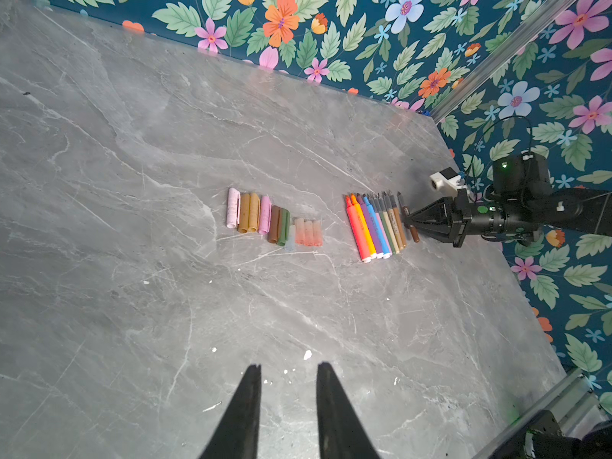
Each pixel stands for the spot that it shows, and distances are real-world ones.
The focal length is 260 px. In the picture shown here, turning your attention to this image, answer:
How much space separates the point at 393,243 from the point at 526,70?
2.001 ft

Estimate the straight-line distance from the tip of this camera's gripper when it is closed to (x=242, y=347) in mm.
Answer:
234

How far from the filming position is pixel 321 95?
604 millimetres

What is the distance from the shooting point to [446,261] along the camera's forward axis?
0.570 metres

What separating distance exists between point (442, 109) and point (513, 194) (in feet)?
1.632

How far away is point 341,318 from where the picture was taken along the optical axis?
38.4 centimetres

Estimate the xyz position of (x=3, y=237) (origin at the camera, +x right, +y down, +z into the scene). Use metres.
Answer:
(-0.300, 0.007, 0.235)

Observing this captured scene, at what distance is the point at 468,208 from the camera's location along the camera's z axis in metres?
0.469

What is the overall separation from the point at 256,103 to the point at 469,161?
2.249ft

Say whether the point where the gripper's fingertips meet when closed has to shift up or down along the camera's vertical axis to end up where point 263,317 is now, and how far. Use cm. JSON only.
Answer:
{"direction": "down", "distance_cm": 5.5}

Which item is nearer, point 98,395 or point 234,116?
point 98,395

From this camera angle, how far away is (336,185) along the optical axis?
50.1 cm

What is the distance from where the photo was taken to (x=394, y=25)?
0.591 metres

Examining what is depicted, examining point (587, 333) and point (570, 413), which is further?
point (587, 333)

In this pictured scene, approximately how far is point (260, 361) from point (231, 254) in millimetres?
131

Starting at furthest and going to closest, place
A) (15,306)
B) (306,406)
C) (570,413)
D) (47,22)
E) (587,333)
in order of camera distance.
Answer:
(587,333) → (570,413) → (47,22) → (306,406) → (15,306)

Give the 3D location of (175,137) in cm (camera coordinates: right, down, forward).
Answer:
(-19.5, -12.7, 37.3)

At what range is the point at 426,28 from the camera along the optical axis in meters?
0.620

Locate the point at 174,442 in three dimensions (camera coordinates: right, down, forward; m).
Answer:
(-0.128, 0.192, 0.238)

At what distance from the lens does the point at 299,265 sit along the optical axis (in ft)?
1.267

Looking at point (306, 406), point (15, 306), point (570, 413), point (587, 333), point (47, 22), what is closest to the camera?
point (15, 306)

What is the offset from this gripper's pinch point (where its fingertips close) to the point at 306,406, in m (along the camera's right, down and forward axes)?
(0.007, 0.149, 0.216)

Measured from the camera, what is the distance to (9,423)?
19.3cm

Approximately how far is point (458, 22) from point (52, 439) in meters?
0.948

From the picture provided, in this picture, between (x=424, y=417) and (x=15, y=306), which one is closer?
(x=15, y=306)

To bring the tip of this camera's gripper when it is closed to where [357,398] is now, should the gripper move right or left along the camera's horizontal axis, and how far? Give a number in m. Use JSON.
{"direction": "right", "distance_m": 0.074}

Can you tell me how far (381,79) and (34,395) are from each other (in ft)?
2.733
